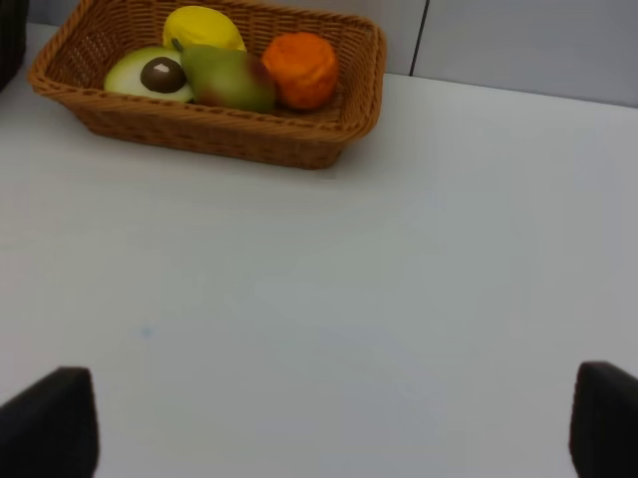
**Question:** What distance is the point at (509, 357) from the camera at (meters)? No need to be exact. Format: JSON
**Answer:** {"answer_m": 0.44}

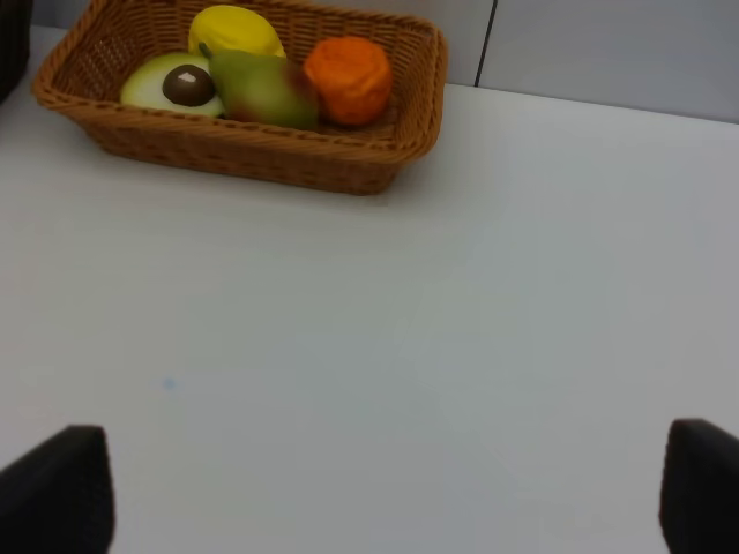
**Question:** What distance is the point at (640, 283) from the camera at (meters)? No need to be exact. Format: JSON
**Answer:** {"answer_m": 0.51}

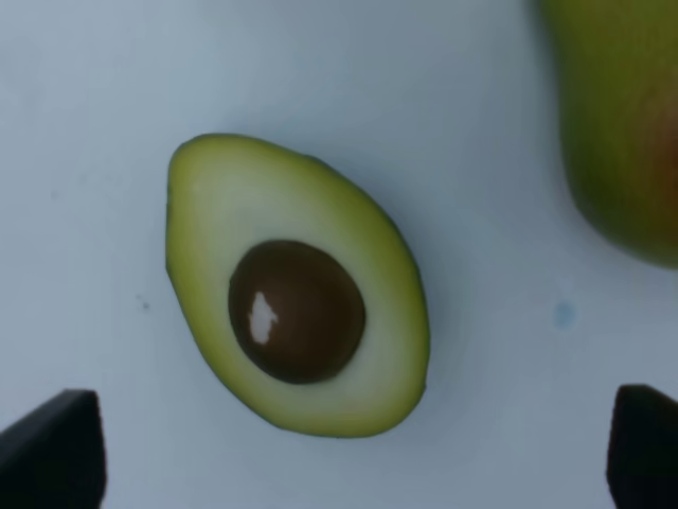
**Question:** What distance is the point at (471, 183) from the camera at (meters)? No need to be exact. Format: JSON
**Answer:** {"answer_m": 0.20}

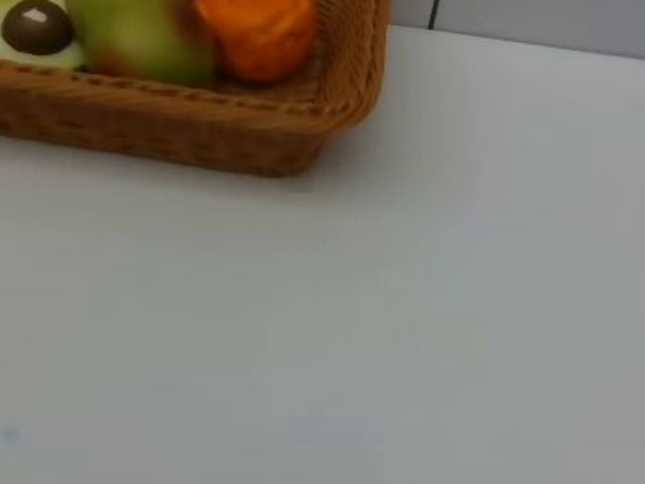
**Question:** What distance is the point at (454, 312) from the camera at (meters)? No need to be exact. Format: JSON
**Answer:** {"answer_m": 0.50}

